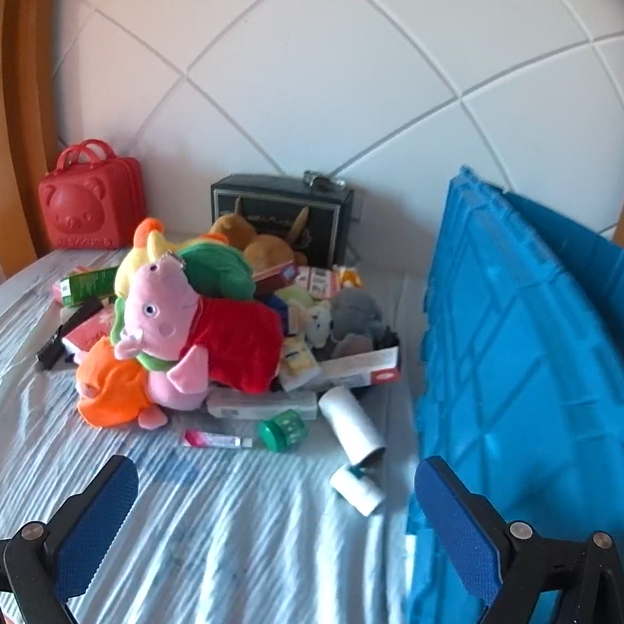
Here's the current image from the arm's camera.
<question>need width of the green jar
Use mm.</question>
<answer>53 millimeters</answer>
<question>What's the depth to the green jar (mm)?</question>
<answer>371 millimeters</answer>
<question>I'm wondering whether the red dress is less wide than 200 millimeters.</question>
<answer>Yes</answer>
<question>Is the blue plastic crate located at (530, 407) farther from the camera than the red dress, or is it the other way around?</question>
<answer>The red dress</answer>
